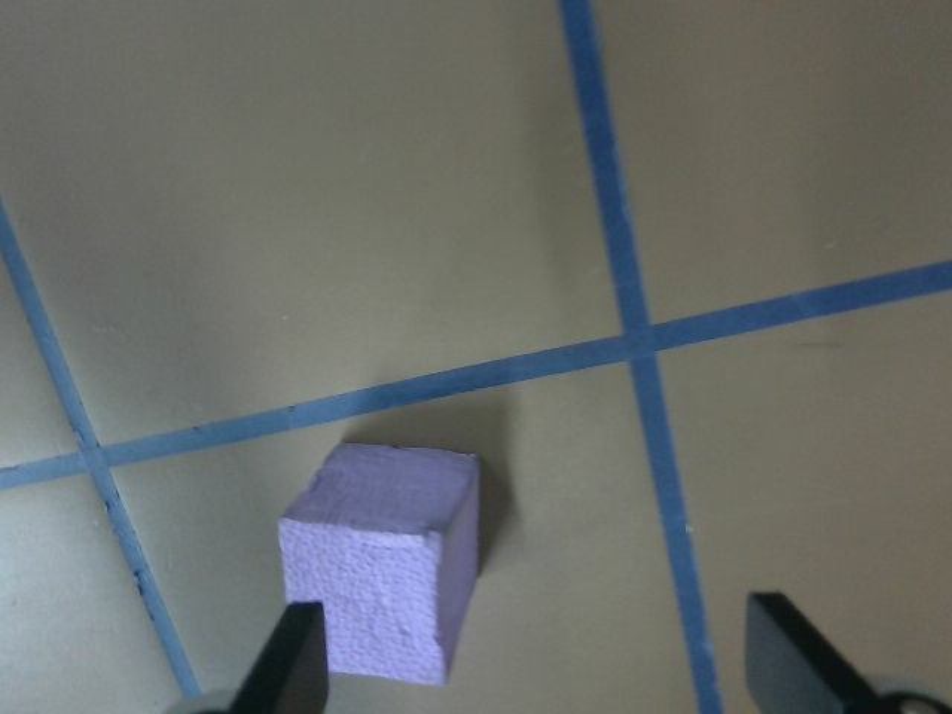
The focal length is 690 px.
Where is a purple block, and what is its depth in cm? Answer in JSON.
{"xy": [384, 560], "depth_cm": 21.6}
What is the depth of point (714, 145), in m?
0.22
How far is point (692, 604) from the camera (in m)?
0.27
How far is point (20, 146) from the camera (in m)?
0.26
